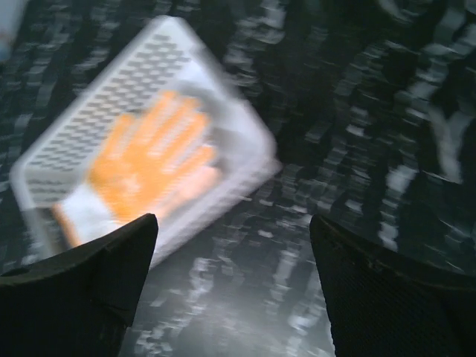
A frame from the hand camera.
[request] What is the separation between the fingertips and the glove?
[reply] 0.236m
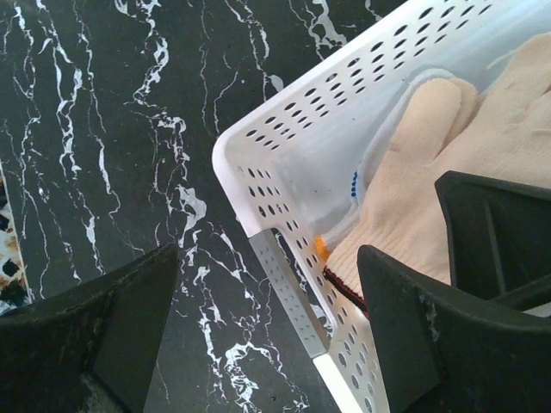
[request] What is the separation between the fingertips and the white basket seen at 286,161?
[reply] 0.143m
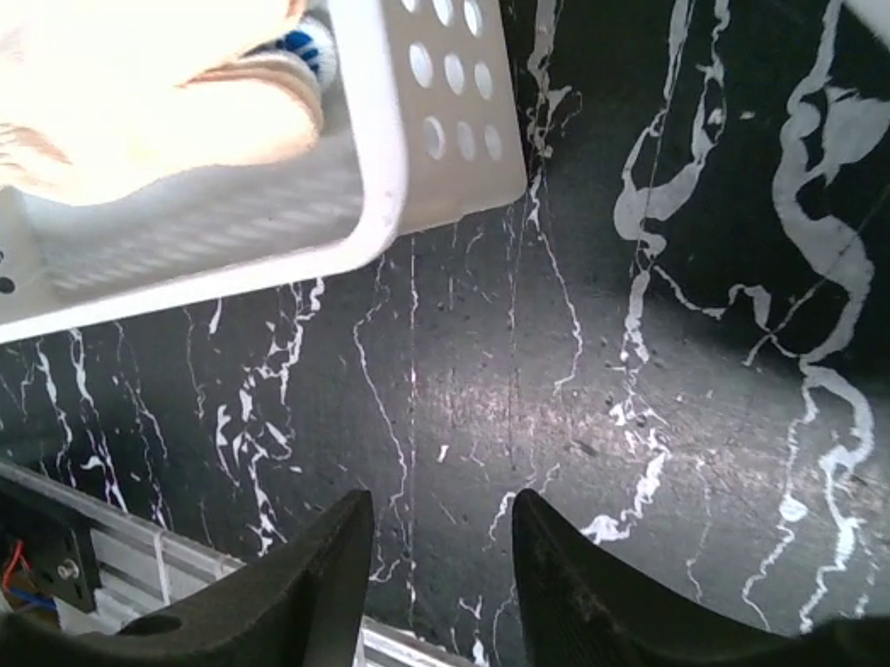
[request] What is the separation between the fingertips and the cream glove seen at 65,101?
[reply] 0.194m
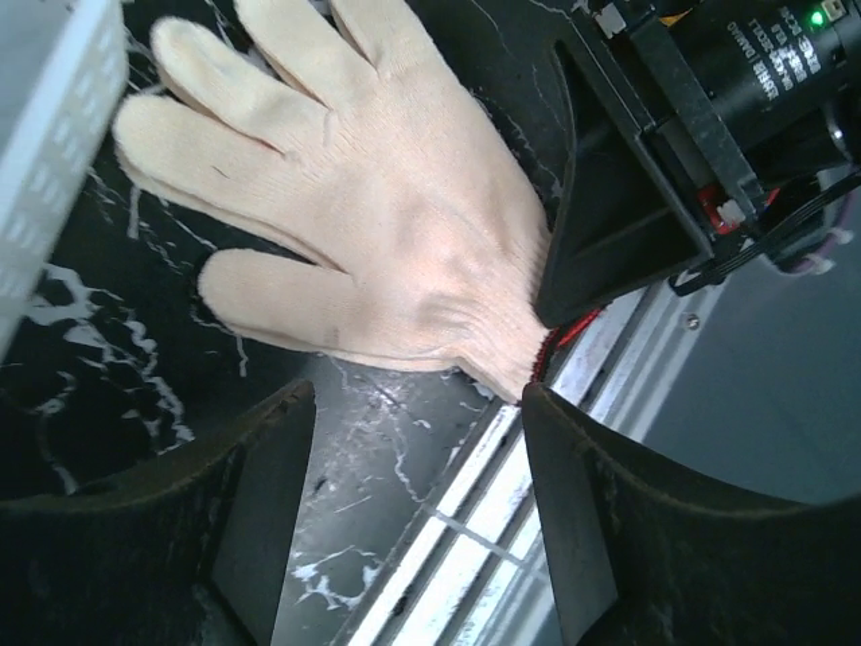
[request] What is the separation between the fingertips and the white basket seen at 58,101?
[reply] 0.112m
